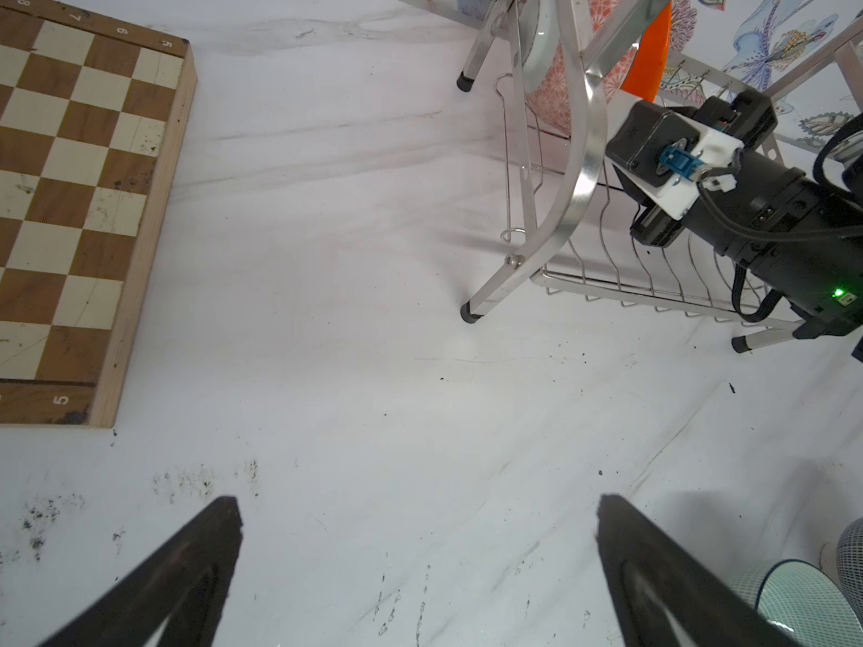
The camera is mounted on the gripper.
Your fingertips get to the brown-and-cream chessboard at 24,206 if you move the hand 21.0 cm left, 4.6 cm up and 13.5 cm forward.
